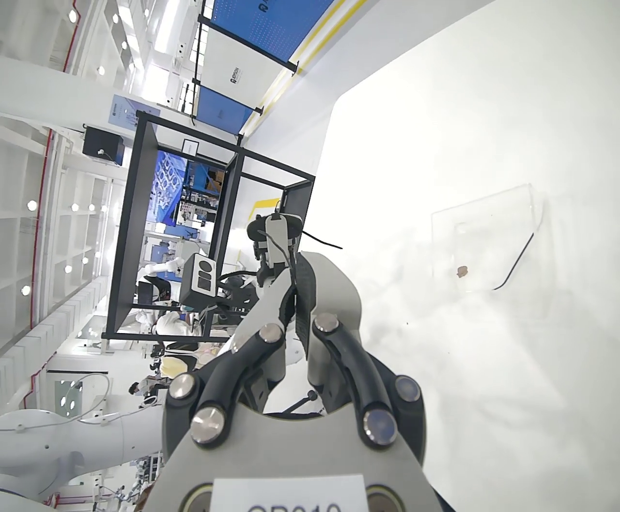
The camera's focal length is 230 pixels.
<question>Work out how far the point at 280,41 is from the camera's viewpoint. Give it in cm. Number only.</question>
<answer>240.8</answer>
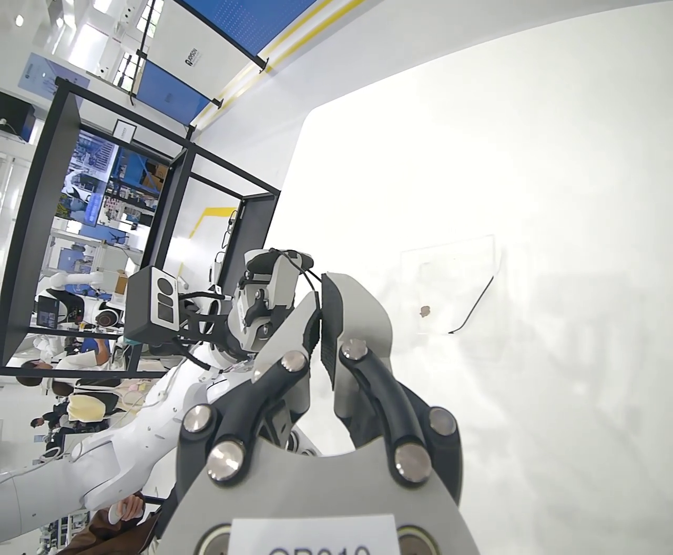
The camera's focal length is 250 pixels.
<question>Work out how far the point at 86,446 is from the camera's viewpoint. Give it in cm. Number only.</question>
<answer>36.9</answer>
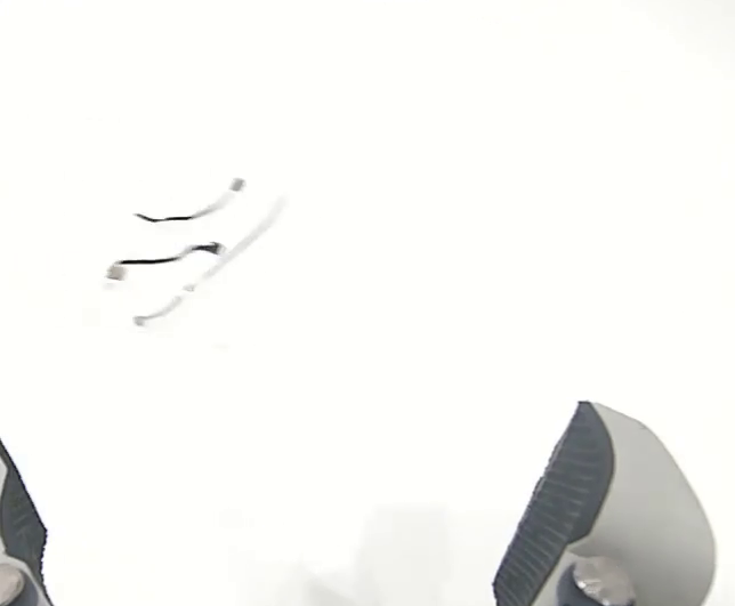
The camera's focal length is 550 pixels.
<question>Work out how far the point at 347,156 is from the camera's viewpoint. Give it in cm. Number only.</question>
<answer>30.4</answer>
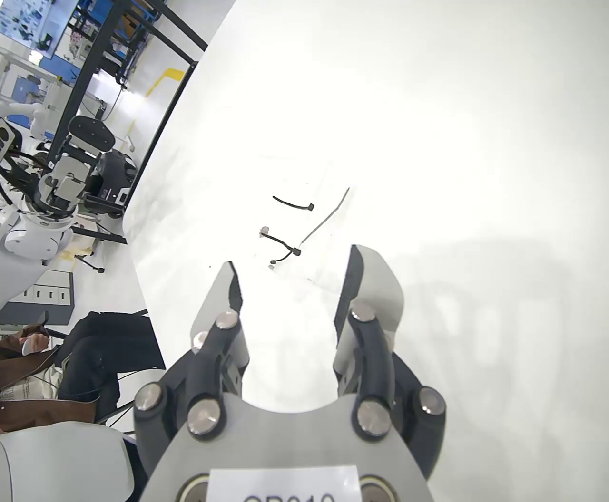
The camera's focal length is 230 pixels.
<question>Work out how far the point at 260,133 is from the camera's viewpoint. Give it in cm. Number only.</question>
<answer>28.4</answer>
